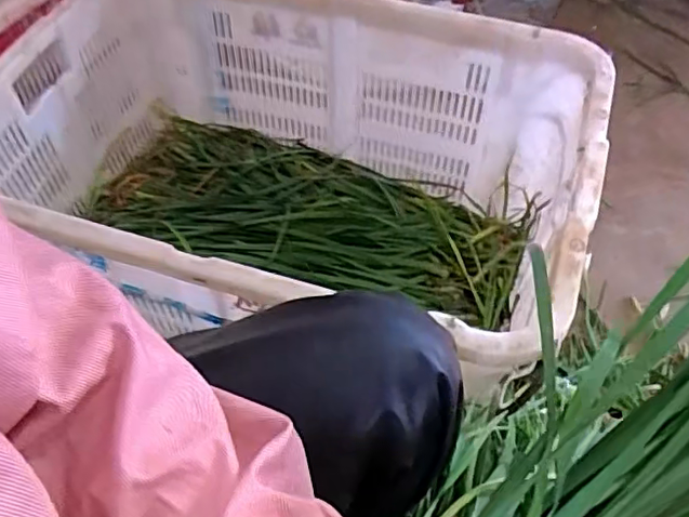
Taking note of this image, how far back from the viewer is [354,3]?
84.3cm

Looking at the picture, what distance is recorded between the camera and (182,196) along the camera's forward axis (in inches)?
36.72

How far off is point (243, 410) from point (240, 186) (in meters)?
0.608

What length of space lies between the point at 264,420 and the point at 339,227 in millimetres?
531

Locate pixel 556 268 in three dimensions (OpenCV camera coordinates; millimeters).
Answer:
(191, 10, 581)

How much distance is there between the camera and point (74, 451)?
302mm

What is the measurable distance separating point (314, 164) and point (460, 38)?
27.3cm

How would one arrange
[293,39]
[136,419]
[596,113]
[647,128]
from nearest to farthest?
[136,419] → [596,113] → [293,39] → [647,128]

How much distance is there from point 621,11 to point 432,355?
1397 millimetres

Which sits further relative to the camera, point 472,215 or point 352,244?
point 472,215

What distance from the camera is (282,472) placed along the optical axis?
33.4 cm

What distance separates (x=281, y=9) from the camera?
0.881 meters

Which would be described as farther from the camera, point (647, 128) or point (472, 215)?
point (647, 128)

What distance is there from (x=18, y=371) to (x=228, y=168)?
2.359 ft

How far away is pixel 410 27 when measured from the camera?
33.61 inches

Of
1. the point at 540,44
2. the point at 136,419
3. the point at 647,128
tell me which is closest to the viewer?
the point at 136,419

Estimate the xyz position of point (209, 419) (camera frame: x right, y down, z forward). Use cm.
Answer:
(-7.1, 8.4, 32.7)

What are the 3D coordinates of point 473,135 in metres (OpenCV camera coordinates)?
(0.186, -0.176, 0.951)

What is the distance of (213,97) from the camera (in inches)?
39.58

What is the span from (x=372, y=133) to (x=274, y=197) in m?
0.197

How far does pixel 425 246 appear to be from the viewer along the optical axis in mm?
877

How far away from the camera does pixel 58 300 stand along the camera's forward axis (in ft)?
1.031
